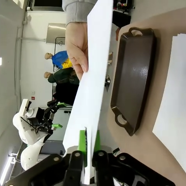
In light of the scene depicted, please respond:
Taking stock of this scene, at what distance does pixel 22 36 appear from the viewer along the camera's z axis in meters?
3.58

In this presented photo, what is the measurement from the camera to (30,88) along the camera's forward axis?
4.06 metres

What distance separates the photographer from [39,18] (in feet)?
11.53

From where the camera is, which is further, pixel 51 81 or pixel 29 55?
pixel 29 55

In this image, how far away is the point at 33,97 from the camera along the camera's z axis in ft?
13.64

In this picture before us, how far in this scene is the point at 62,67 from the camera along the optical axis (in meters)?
3.24

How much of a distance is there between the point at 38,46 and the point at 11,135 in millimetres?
2656

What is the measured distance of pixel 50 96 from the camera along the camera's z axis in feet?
13.87

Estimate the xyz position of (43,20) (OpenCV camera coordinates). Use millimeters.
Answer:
(-1436, -2144, 3543)

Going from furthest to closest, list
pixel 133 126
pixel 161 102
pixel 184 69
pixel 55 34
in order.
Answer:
pixel 55 34, pixel 133 126, pixel 161 102, pixel 184 69

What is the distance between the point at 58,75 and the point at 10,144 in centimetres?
232.8

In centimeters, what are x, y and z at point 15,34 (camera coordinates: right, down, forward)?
(-212.5, -163.7, 322.5)

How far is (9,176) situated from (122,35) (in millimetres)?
3800

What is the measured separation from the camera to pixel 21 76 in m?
3.92

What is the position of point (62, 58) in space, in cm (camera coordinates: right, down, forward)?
(-71.5, -82.3, 320.5)

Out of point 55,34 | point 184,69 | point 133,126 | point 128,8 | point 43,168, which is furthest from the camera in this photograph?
point 55,34

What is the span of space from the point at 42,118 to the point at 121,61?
44.4 centimetres

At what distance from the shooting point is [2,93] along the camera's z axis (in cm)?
284.9

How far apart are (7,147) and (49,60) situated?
2.73m

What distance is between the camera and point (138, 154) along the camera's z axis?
1.541ft

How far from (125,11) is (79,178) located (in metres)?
3.00

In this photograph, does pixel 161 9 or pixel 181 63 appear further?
pixel 161 9

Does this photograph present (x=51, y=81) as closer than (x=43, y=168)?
No
